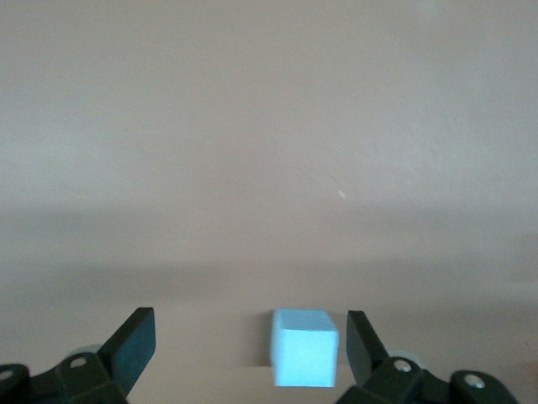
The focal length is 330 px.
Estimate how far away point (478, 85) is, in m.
0.375
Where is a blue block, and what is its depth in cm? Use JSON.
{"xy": [304, 347], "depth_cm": 31.4}
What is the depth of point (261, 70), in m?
0.357
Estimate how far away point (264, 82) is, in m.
0.358
